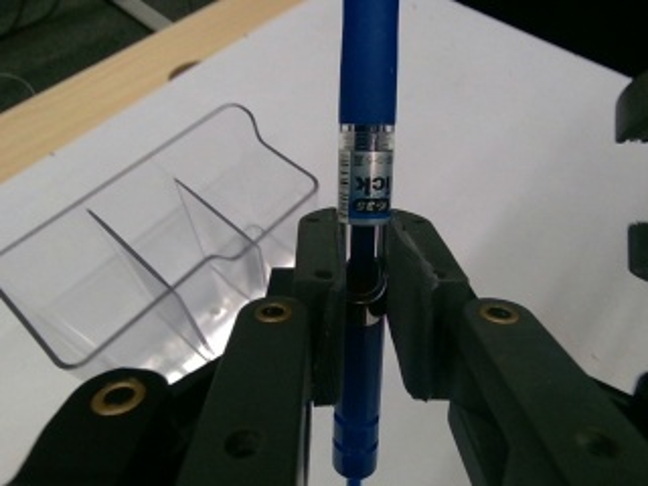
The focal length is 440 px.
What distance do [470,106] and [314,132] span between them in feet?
0.46

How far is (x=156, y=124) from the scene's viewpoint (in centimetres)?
35.3

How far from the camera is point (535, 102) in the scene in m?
0.38

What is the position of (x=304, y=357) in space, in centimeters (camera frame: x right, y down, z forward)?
(-0.3, 1.7, 6.5)

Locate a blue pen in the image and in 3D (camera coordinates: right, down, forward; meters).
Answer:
(367, 130), at (0.009, -0.024, 0.095)

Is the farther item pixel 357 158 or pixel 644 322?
pixel 644 322

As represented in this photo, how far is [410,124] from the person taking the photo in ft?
1.19

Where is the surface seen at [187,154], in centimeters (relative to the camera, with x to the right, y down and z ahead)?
(-6.6, -4.3, 21.4)

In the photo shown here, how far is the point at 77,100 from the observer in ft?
1.31

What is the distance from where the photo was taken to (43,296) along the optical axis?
0.19 meters

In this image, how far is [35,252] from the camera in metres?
0.18

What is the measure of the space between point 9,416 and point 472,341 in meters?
0.26

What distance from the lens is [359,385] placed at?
112mm

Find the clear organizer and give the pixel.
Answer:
(154, 229)

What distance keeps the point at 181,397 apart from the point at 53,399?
219 millimetres

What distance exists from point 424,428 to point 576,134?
0.28 meters

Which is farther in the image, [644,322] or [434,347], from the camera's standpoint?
[644,322]

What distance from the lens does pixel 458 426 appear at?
0.258ft

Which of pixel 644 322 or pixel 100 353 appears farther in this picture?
pixel 644 322
